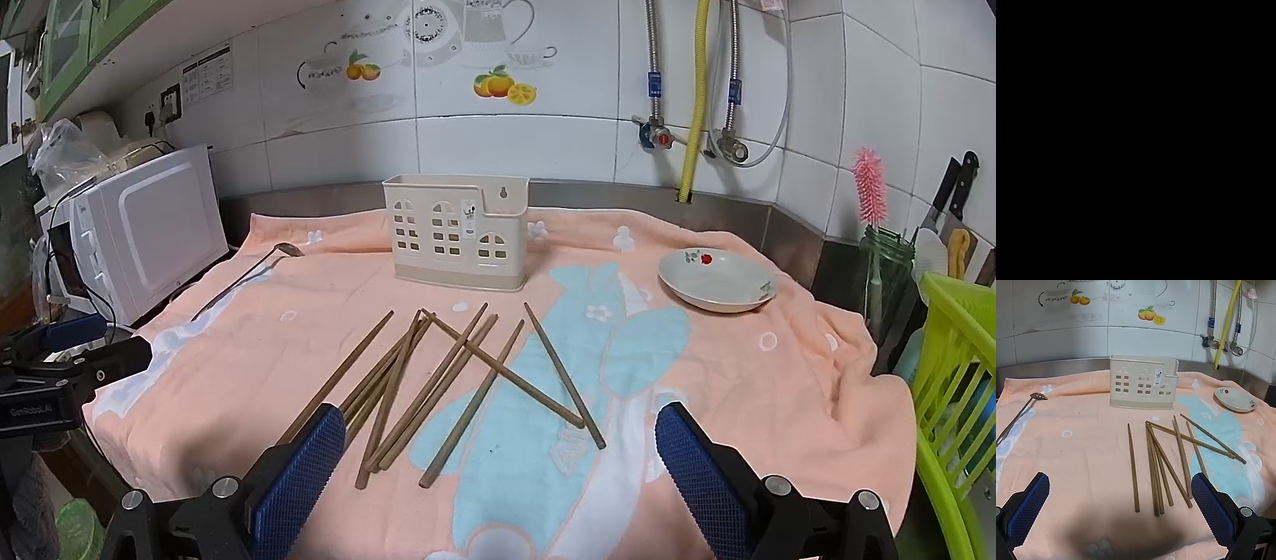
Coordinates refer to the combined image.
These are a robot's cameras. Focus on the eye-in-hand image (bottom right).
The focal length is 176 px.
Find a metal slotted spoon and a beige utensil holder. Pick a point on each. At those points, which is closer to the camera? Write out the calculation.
Metal slotted spoon: pixel (1019, 417), depth ≈ 42.3 cm
Beige utensil holder: pixel (1143, 384), depth ≈ 47.3 cm
Comparison: 42.3 < 47.3
Answer: metal slotted spoon
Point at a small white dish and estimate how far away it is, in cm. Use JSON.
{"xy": [1234, 400], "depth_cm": 59.6}
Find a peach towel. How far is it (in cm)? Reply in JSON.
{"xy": [1076, 446], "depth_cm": 36.5}
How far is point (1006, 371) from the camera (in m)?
0.51
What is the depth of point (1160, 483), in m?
0.29
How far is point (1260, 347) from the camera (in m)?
0.54
